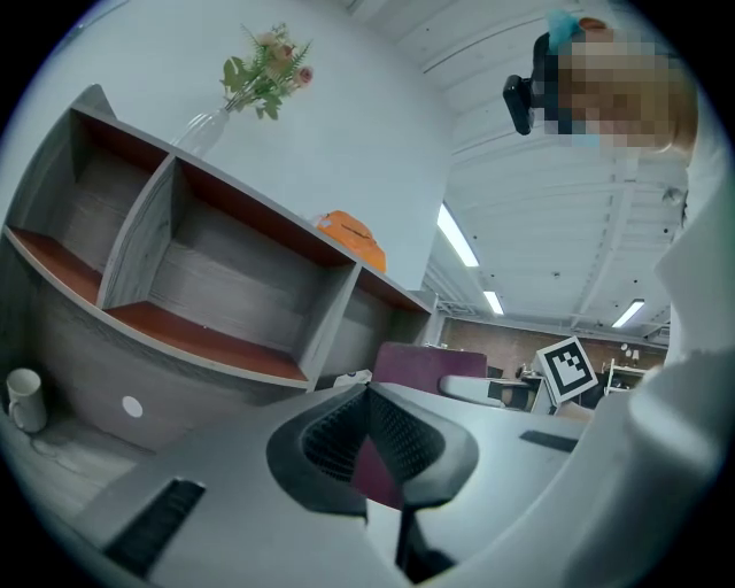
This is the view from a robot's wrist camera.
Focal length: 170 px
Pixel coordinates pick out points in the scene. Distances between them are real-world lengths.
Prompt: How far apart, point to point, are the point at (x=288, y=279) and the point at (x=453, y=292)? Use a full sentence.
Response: The distance separating the point at (x=288, y=279) and the point at (x=453, y=292) is roughly 406.0 cm.

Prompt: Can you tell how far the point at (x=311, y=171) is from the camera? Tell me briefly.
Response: The point at (x=311, y=171) is at a depth of 34.8 cm.

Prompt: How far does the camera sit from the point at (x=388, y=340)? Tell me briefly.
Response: The point at (x=388, y=340) sits 50.0 cm from the camera.

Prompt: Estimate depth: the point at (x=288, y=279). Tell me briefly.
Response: The depth of the point at (x=288, y=279) is 33.9 cm.

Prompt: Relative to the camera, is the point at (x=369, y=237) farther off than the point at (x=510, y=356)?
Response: no

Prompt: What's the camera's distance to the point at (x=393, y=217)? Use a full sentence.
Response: Looking through the camera, the point at (x=393, y=217) is about 51.4 cm away.

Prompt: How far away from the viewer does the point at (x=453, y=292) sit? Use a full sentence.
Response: The distance between the lens and the point at (x=453, y=292) is 378.9 cm.

